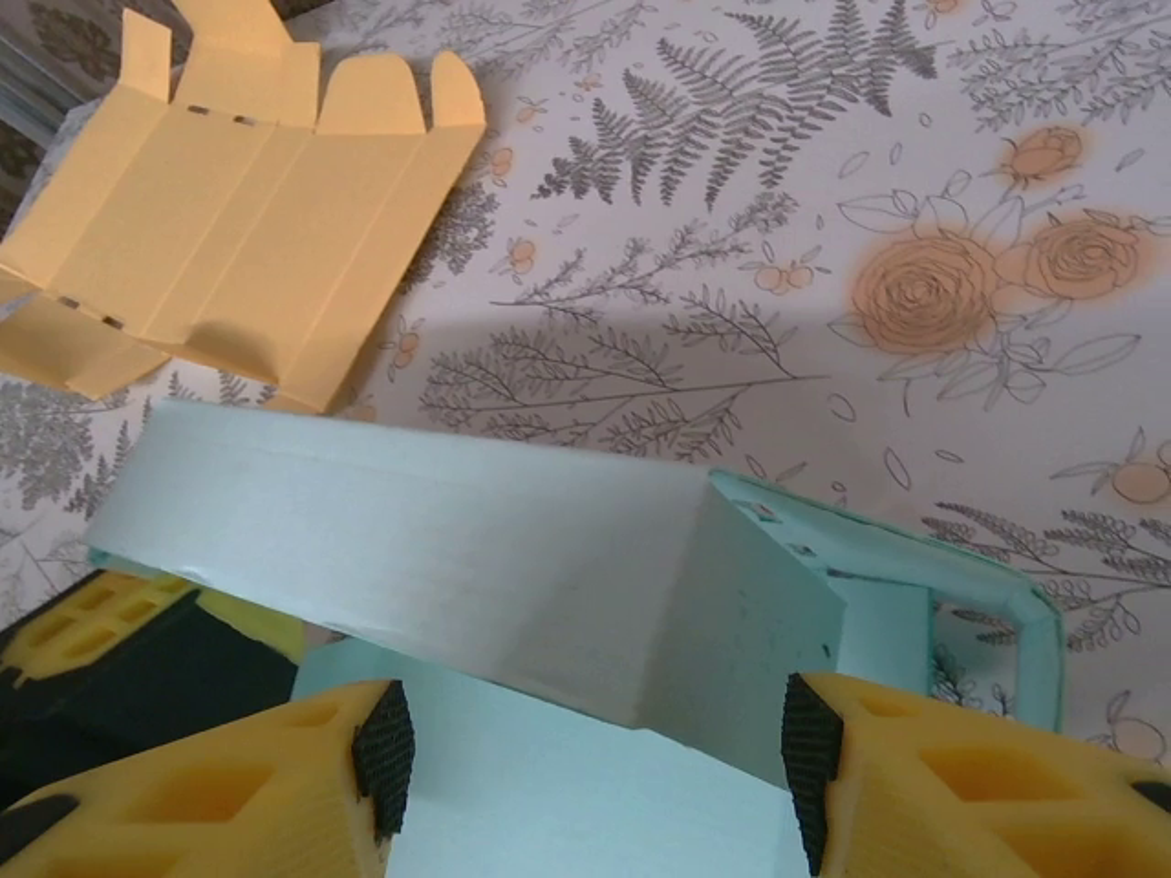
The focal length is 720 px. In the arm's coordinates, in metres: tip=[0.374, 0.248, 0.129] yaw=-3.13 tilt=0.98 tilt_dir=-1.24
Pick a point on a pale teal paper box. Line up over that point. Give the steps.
Pale teal paper box: at (652, 595)
Where the gripper would land: (609, 712)
Error right in the picture ≈ 0.007 m
Error up in the picture ≈ 0.015 m
Picture right, in the arm's axes = (cos(yaw), sin(yaw)) = (cos(-3.13), sin(-3.13)) = (-1.000, -0.012)
Picture up, in the arm's axes = (-sin(yaw), cos(yaw)) = (0.012, -1.000)
Move = error right × picture right + error up × picture up = 0.007 × (-1.000, -0.012) + 0.015 × (0.012, -1.000) = (-0.007, -0.015) m
Goal = tip + move = (0.374, 0.248) + (-0.007, -0.015) = (0.367, 0.233) m
Distance to move = √((-0.007)² + (-0.015)²) = 0.017 m
Lined up already (within 0.02 m)? 0.017 < 0.02, so yes
